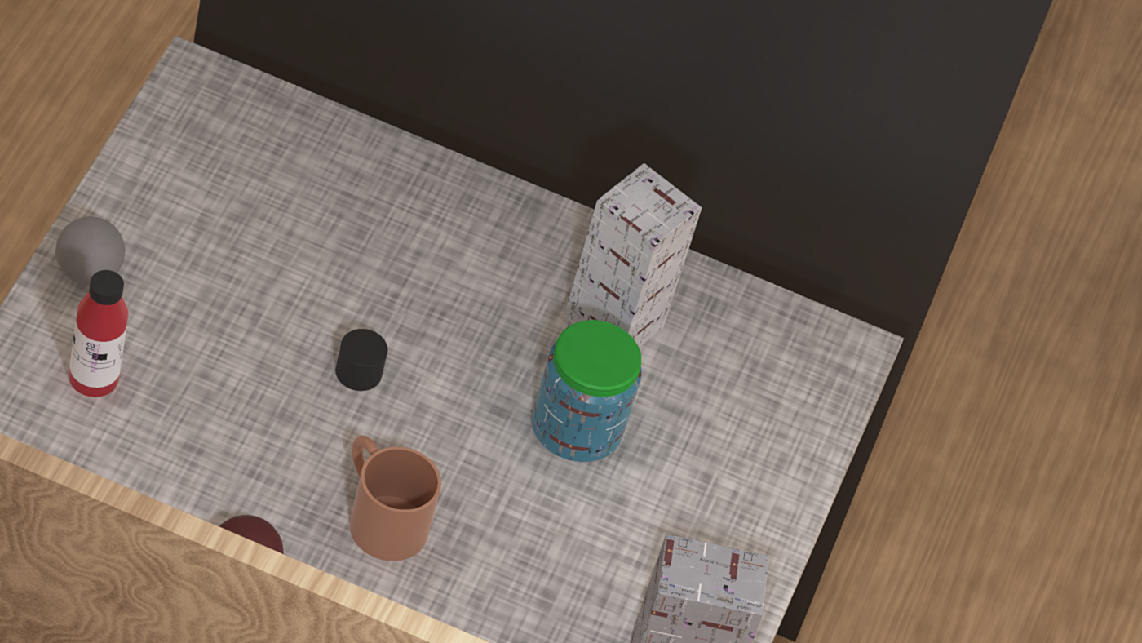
From where this photo was taken, how far away is the bottle at 99,336? Measure in m.
Approximately 3.55 m.
How far is the box at 634,255 from where the picture was taken? Measure in m.
It's roughly 3.64 m from the lens.
For the log: distance between point 604,271 and the jar at 587,391? Measure in m.
~0.15 m
I'd like the distance from the camera to the ball at 89,249. Measure in m.
It's about 3.65 m away.
How far is point 359,377 from me, looking through this camera? Measure in m.
Maybe 3.66 m.
Distance between the ball at 89,249 and the bottle at 99,336 please
Measure in m.
Roughly 0.13 m in a straight line.
Find the distance between point 505,23 and the camera. Measure in m.
It's about 3.87 m away.
